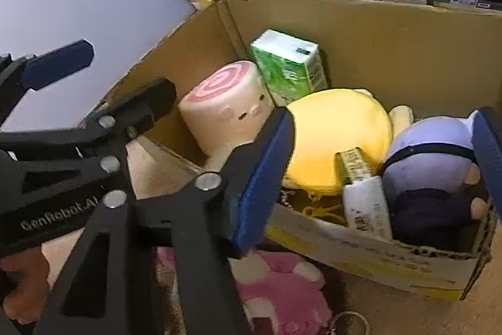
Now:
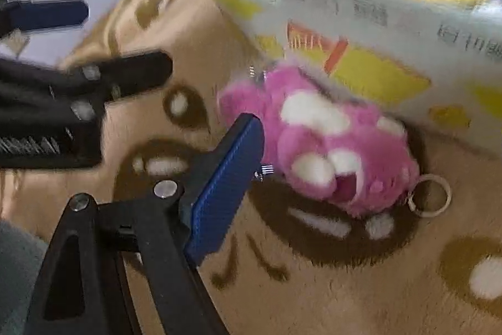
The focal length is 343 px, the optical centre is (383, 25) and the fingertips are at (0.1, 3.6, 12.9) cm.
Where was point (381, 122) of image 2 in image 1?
[297, 268]
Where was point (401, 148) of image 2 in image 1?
[315, 292]
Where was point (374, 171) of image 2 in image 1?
[287, 316]
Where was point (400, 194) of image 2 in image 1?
[318, 330]
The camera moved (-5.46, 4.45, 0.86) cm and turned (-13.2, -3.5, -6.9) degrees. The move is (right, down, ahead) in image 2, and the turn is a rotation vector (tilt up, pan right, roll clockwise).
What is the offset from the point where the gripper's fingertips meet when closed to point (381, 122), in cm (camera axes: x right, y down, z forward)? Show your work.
In image 1: (297, 268)
Lens distortion: too large to triangulate
Estimated depth ≈ 18.8 cm
Right of the camera ≈ -0.1 cm
Down from the camera ≈ 5.5 cm
From the fingertips = (right, down, depth) - fingertips = (-0.1, 5.5, 18.8) - (0.1, 3.6, 12.9) = (-0.2, 1.9, 5.9) cm
Between the fingers? no
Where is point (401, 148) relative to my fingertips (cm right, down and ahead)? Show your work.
In image 1: (315, 292)
Lens distortion: too large to triangulate
Estimated depth ≈ 16.8 cm
Right of the camera ≈ 0.9 cm
Down from the camera ≈ 6.3 cm
From the fingertips = (right, down, depth) - fingertips = (0.9, 6.3, 16.8) - (0.1, 3.6, 12.9) = (0.8, 2.7, 3.9) cm
Between the fingers? no
